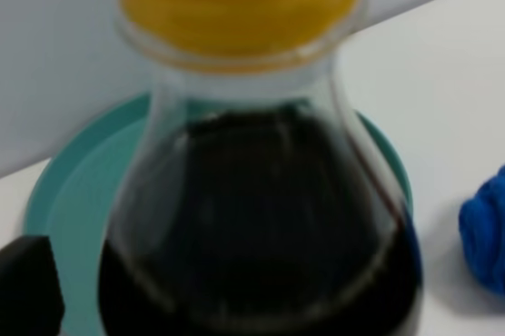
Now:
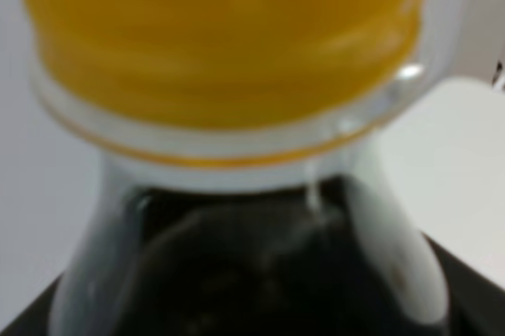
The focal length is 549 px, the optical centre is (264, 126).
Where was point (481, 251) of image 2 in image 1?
out of view
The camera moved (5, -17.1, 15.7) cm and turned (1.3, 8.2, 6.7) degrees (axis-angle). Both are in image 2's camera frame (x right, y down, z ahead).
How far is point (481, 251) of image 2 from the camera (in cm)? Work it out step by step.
Same point in image 1: out of view, so can't triangulate
Estimated depth ≈ 36.0 cm
